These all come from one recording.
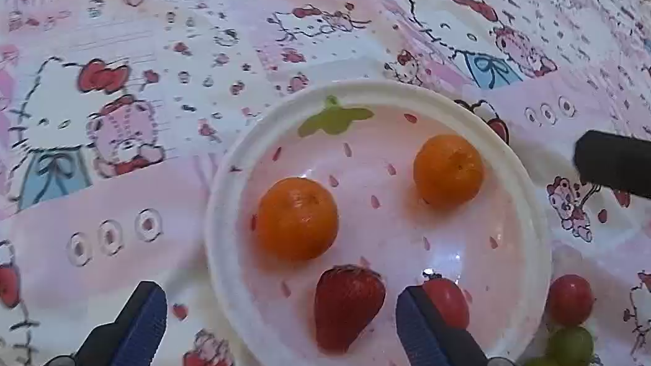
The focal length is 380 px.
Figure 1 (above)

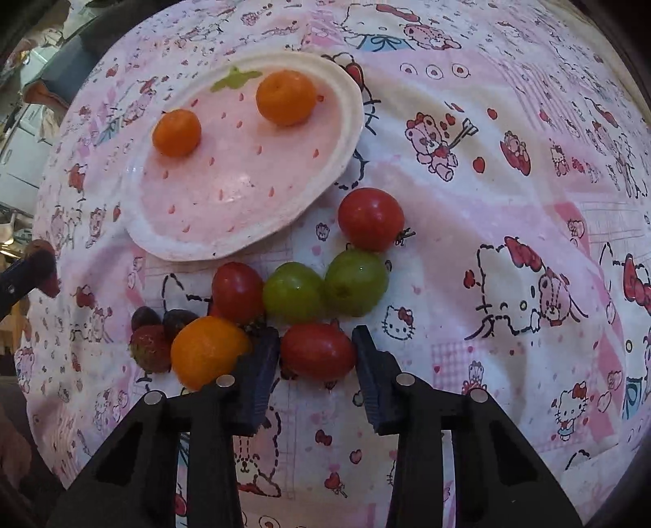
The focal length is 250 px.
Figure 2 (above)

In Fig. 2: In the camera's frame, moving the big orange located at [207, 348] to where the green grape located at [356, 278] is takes 6.7 centimetres right, 3.2 centimetres up and 0.9 centimetres forward.
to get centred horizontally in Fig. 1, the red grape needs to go left.
